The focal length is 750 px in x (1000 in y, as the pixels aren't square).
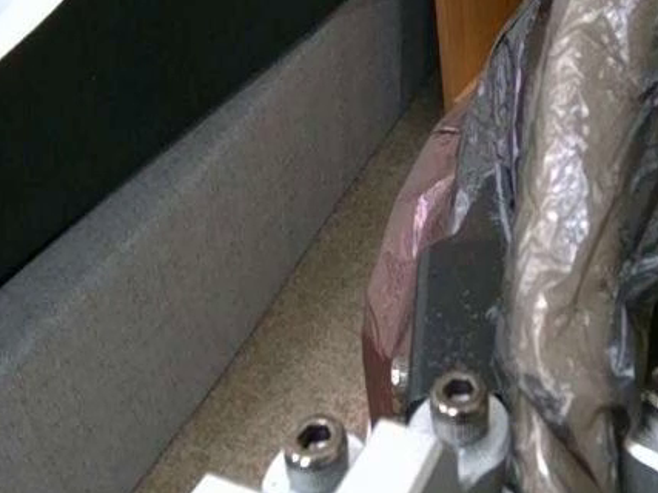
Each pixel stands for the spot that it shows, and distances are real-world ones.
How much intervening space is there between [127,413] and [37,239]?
136mm

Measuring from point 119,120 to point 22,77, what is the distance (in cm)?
7.3

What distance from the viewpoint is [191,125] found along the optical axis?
0.603 m

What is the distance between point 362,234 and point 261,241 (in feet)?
0.377

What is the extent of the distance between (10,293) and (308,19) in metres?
0.285

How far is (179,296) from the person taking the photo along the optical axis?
0.631m

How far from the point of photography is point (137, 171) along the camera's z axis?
57.6cm

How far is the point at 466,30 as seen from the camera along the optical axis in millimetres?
733

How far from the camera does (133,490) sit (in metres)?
0.646

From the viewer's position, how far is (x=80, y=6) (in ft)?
1.647

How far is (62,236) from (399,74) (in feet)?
1.299

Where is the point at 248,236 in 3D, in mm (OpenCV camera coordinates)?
(-66, -8, 683)

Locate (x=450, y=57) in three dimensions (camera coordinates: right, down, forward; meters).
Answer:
(0.121, -0.140, 0.737)

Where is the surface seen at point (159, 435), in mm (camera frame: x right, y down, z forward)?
(-131, 112, 654)

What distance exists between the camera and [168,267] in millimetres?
612

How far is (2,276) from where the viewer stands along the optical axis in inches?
20.46

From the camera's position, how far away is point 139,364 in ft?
2.017
